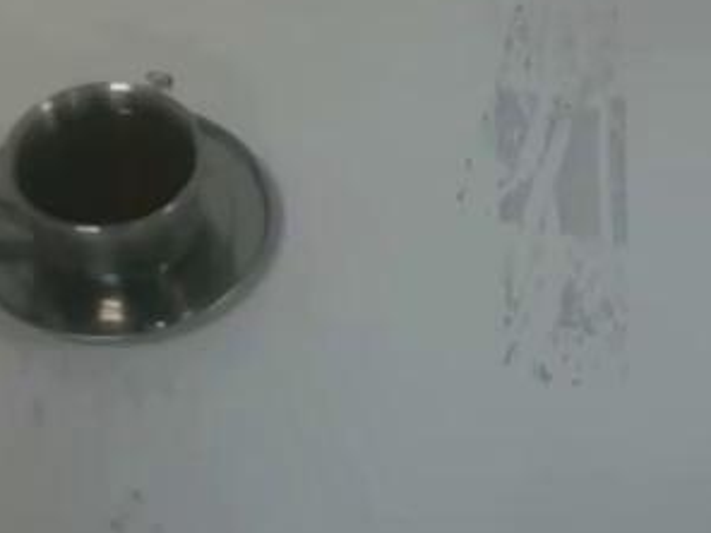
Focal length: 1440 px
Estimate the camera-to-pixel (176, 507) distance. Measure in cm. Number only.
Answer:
40.3
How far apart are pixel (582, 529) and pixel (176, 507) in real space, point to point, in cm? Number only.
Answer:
11.4
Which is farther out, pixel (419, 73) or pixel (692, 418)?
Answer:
pixel (419, 73)
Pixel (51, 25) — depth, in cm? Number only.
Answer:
52.3
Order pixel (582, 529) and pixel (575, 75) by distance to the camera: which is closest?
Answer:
pixel (582, 529)
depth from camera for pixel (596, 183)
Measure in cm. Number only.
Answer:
48.4
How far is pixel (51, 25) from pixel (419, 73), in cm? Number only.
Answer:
13.1
